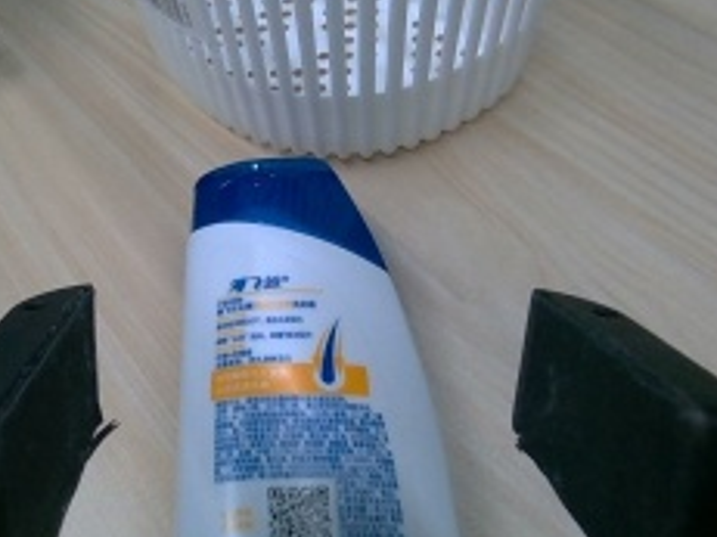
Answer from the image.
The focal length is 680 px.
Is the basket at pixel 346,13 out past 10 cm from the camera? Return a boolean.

true

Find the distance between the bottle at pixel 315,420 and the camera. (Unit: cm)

14.4 cm

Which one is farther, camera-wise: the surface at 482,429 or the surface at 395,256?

the surface at 395,256

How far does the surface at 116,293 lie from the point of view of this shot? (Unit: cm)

20.1 cm

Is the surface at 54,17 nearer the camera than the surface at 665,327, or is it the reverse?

the surface at 665,327

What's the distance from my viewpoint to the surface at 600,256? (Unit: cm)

20.8 cm

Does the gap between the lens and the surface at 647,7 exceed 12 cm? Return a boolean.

true

